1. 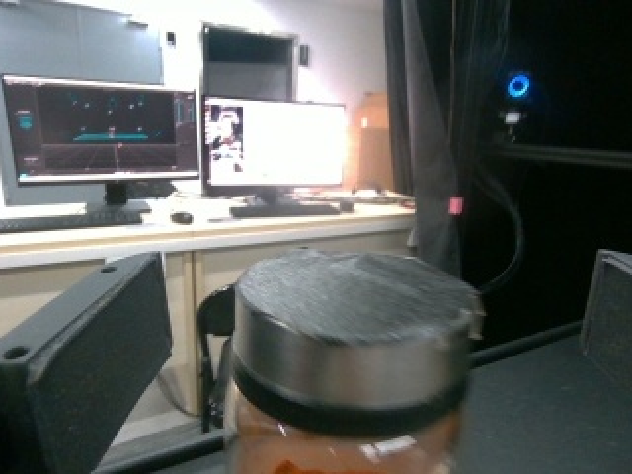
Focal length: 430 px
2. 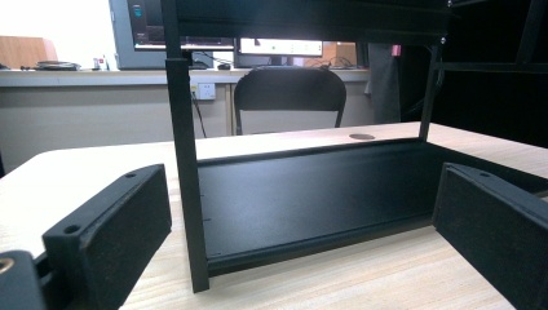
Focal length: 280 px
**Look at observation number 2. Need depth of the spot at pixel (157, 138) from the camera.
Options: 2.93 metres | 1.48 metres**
1.48 metres

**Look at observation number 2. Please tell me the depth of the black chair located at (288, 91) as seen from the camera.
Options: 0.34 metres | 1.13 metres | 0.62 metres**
1.13 metres

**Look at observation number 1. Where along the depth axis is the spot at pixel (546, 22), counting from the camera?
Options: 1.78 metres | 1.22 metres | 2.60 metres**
1.22 metres

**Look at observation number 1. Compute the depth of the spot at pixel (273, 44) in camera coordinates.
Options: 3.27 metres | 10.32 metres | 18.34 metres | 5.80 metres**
3.27 metres

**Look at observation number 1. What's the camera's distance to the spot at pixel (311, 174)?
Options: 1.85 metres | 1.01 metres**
1.85 metres

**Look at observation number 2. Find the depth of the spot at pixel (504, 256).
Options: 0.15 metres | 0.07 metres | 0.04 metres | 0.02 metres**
0.07 metres

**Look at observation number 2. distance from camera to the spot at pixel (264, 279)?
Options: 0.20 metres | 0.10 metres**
0.20 metres

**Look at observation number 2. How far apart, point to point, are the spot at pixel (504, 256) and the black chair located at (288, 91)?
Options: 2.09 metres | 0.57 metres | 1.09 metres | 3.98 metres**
1.09 metres

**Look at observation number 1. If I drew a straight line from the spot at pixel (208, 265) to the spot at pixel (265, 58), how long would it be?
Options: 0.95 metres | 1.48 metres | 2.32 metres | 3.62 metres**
2.32 metres

